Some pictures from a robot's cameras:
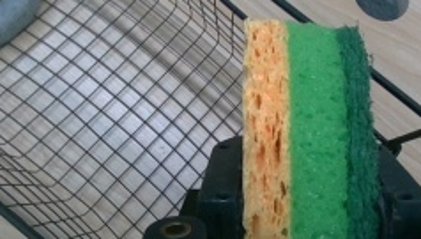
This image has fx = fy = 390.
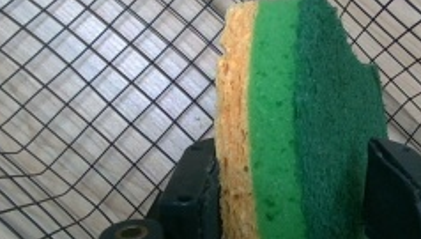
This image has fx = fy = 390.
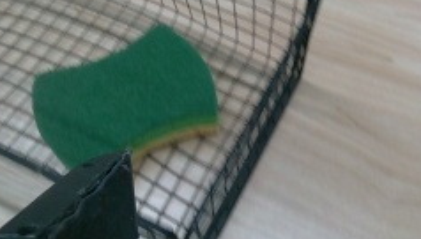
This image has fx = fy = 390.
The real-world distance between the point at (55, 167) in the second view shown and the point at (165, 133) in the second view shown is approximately 48mm.
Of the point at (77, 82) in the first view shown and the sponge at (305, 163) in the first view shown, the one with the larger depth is the point at (77, 82) in the first view shown.
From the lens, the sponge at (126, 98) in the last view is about 230mm away.
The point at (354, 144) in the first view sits 72mm from the camera.
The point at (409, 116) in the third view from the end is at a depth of 277mm.
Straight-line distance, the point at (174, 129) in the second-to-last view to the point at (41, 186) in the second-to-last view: 60mm.
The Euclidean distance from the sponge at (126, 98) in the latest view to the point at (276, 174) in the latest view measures 98mm.
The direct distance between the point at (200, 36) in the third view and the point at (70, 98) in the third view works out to 103mm.
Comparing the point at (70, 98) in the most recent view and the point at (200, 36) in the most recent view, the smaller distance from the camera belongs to the point at (70, 98) in the most recent view.
